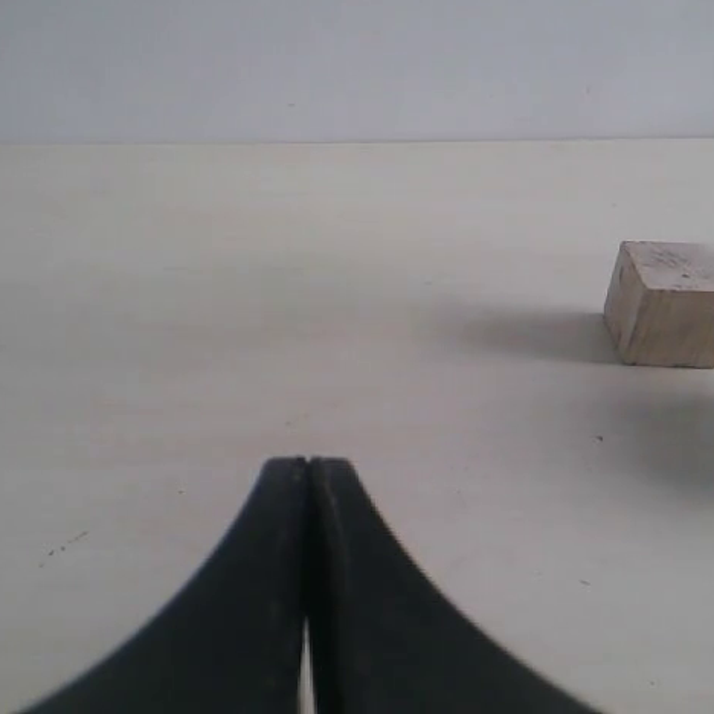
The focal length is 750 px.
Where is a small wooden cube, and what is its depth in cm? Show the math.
Position in the image: (673, 301)
Opposite edges: (671, 367), (675, 243)
Span in pixels = √((675 − 671)² + (367 − 243)²) = 124 px
Actual span ≈ 6.8 cm
Distance from the camera = focal length × actual span ÷ span in pixels = 750 × 6.8 ÷ 124 = 41.1 cm
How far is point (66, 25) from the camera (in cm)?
60.5
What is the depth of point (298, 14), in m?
0.597
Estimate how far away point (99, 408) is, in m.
0.390
